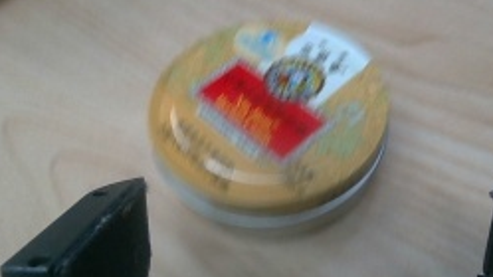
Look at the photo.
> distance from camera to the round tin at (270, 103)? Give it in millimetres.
about 123 mm
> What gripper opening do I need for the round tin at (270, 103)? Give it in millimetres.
about 66 mm
